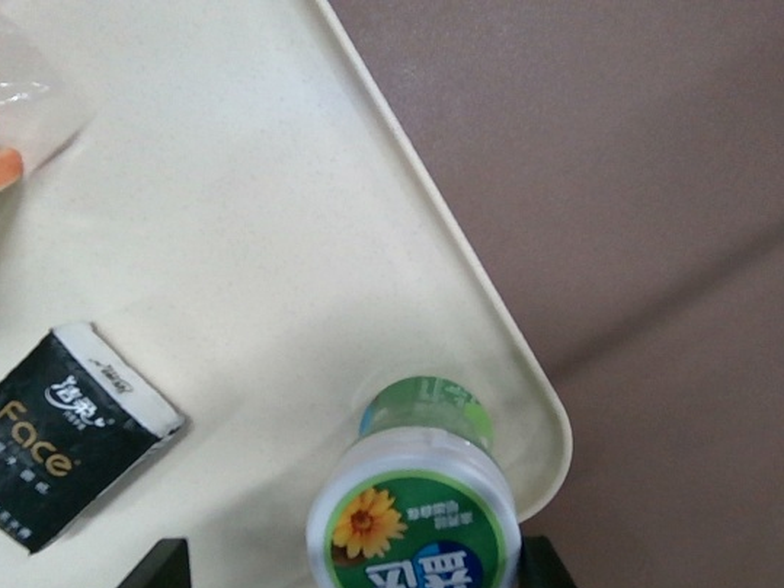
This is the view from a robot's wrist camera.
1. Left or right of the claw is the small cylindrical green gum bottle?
right
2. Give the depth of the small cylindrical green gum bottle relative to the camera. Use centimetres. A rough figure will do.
14 centimetres
